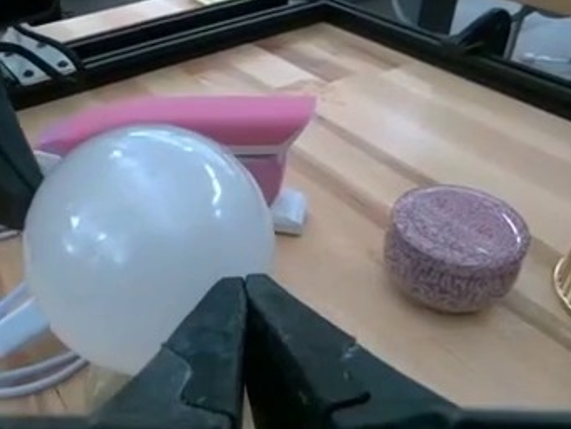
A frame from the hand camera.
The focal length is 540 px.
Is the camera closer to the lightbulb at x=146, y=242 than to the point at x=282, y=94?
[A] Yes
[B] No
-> A
